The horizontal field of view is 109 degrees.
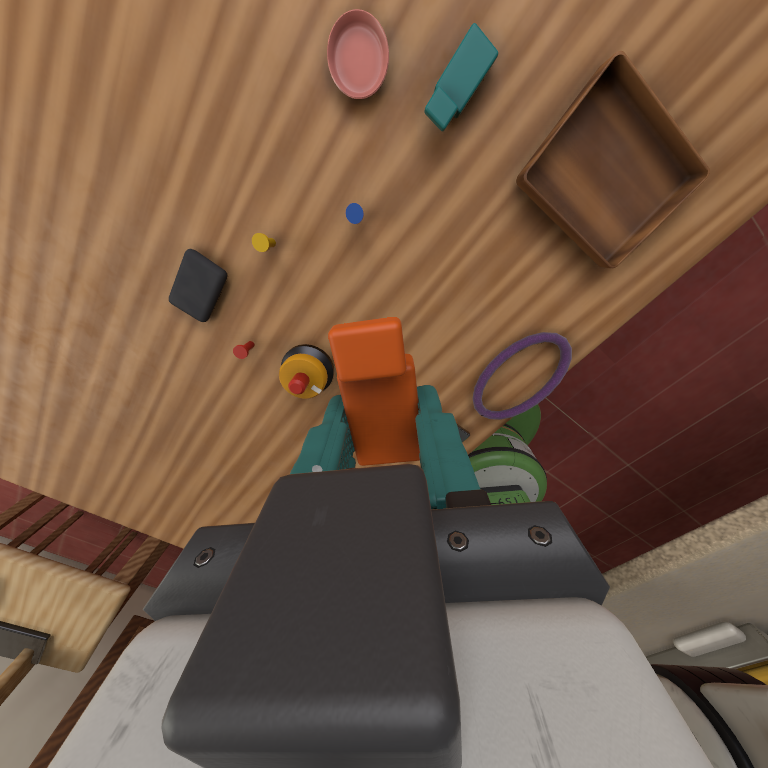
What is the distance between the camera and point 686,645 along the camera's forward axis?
86.9cm

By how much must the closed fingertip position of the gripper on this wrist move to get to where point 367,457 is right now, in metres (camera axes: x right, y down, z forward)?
(-0.010, 0.025, -0.007)

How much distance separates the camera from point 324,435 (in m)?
0.12

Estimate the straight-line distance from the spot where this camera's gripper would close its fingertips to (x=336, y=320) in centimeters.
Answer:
31.0

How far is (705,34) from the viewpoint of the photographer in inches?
11.23

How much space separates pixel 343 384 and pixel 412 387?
0.03 metres

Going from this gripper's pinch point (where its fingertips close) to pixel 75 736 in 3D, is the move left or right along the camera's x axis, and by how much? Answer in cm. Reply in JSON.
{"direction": "left", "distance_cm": 4.9}

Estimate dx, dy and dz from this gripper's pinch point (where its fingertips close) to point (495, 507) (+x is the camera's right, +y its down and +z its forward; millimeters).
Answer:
(27, 15, -91)

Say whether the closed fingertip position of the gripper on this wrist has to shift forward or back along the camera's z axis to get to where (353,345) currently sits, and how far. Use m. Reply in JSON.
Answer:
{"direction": "back", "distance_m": 0.050}

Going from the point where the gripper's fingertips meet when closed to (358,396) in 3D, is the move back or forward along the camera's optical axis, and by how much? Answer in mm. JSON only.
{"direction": "back", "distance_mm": 25}

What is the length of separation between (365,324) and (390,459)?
8.0cm

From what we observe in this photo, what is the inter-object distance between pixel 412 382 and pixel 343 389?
3.3 cm

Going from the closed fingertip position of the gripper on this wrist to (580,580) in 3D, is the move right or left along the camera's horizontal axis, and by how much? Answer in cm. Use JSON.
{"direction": "right", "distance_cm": 3.6}

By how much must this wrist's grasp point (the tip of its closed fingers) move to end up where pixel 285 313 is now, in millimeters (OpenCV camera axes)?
(-157, -128, 273)

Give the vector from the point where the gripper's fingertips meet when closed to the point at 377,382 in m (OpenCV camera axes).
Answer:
(-0.004, -0.016, -0.029)

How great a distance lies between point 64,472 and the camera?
606mm

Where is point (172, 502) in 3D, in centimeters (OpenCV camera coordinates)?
(-50.4, 28.2, 64.5)

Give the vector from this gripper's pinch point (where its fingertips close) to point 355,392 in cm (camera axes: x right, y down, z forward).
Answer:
(-1.5, -1.1, -2.6)

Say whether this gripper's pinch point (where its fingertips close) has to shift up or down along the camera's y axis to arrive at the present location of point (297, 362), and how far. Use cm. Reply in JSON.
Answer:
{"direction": "up", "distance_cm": 4.9}

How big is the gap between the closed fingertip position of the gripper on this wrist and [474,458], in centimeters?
89.0
